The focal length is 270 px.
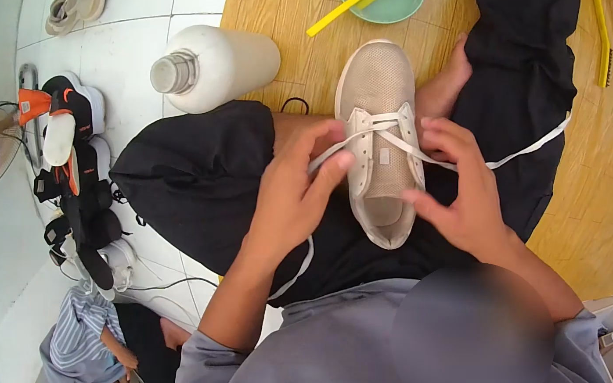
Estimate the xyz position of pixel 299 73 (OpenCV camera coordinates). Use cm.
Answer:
(-1.4, -17.5, 37.7)

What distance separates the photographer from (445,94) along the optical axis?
0.292 metres

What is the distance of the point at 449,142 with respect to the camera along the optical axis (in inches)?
8.46

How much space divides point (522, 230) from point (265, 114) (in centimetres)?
37.3

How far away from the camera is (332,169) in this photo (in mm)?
245

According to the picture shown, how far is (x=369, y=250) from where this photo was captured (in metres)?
0.349

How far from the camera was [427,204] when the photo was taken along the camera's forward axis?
0.237m

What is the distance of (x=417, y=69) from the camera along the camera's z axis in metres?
0.343

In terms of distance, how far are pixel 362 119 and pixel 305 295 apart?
260 millimetres

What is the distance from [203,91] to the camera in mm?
209

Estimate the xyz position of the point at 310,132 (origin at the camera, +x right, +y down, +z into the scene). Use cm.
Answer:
(0.4, -5.8, 26.3)

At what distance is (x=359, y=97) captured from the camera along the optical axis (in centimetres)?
28.6

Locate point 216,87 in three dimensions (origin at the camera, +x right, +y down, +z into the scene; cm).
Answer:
(-8.0, -8.8, 21.3)

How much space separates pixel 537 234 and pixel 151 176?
0.725 meters

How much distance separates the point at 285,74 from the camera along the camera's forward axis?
1.253 ft
